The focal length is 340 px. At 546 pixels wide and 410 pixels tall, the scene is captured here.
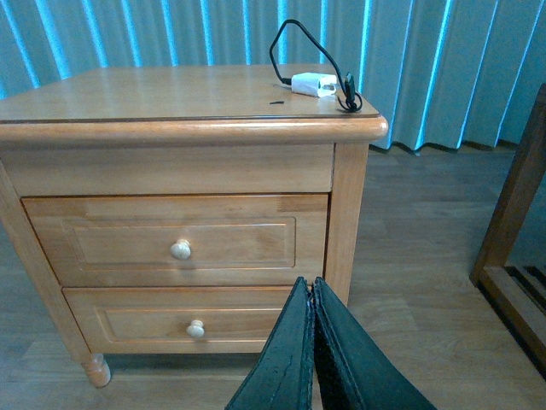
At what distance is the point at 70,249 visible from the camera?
0.444m

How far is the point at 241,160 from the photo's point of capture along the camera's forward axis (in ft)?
1.228

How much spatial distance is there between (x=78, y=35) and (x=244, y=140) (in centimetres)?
124.1

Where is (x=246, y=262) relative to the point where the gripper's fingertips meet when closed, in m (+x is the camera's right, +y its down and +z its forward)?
(-0.043, 0.048, 0.351)

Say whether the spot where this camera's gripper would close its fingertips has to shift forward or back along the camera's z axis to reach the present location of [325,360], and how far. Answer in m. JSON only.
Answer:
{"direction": "back", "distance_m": 0.024}

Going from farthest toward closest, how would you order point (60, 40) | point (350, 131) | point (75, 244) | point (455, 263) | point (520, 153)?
point (60, 40)
point (455, 263)
point (520, 153)
point (75, 244)
point (350, 131)

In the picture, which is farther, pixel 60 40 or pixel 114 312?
pixel 60 40

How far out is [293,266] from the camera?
17.87 inches

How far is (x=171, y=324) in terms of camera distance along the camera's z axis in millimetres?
517

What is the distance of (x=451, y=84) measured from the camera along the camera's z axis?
53.74 inches

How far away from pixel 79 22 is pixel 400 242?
4.334 ft

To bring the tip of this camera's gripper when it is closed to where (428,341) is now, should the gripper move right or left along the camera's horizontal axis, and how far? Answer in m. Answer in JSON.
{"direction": "right", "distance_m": 0.307}

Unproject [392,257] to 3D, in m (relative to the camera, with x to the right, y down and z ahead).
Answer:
(0.317, 0.128, 0.900)

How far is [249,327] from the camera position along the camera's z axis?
1.699ft

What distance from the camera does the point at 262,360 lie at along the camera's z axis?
0.218ft

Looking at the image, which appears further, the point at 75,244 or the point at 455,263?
the point at 455,263

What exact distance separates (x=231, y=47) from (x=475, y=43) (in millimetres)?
919

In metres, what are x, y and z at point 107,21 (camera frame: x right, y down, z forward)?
(-0.597, -0.676, 1.213)

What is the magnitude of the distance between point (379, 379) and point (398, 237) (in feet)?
3.188

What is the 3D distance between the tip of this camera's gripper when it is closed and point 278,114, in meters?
0.281

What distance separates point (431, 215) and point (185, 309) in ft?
2.804

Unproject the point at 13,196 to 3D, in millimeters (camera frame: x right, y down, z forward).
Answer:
(-312, -16, 403)

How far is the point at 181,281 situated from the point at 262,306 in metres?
0.121

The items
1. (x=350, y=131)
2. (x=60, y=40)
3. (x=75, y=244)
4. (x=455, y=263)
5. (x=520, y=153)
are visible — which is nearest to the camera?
(x=350, y=131)

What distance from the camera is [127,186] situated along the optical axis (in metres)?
0.394

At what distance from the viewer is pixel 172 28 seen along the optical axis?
124.9 centimetres

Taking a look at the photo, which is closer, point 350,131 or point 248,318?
point 350,131
